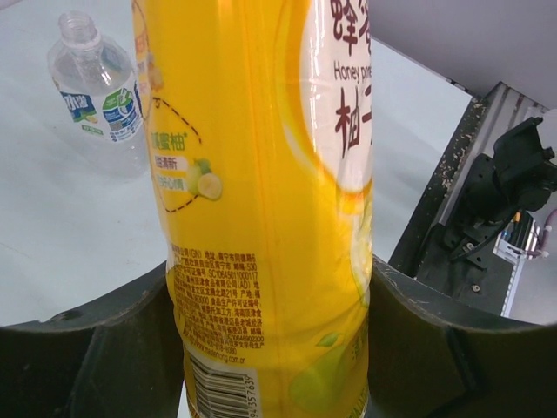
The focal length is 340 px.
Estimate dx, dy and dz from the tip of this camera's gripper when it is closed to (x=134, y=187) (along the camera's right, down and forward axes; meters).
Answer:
(-0.186, -0.048, 0.282)

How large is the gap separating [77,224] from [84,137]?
0.104m

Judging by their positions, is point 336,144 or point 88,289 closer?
point 336,144

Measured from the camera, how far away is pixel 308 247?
0.077 metres

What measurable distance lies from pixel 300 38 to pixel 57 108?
1.703 ft

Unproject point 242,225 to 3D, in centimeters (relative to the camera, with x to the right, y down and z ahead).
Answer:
(-0.8, 0.3, 7.3)

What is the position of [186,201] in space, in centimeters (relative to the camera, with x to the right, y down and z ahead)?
(-2.1, -0.2, 7.5)

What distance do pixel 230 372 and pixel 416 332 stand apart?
4.6 cm

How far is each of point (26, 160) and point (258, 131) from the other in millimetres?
478

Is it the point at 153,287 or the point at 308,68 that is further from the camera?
the point at 153,287

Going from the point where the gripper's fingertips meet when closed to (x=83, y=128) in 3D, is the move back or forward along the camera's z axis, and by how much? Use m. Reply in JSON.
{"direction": "forward", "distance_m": 0.204}

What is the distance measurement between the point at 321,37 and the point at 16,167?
485 mm

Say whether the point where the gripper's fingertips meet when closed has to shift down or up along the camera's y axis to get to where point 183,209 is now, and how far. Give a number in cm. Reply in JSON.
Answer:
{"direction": "up", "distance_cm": 1.8}

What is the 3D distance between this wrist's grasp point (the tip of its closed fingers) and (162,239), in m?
0.296

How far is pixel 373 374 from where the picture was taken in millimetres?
110

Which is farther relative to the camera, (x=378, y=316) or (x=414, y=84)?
(x=414, y=84)

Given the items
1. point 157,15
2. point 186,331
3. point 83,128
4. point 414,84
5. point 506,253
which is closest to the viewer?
point 157,15

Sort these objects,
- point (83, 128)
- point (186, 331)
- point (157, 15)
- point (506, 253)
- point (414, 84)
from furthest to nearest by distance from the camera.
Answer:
point (414, 84), point (506, 253), point (83, 128), point (186, 331), point (157, 15)

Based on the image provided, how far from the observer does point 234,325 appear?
0.263 ft

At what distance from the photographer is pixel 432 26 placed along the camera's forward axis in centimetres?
65.7

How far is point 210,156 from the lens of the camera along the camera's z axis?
70 millimetres

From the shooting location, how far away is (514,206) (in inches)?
17.43

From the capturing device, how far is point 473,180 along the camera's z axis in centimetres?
50.8

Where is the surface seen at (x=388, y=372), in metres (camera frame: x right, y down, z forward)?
(0.031, 0.046, 0.097)

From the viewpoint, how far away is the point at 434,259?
0.455 meters

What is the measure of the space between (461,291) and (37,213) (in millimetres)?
533

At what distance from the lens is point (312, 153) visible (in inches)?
2.84
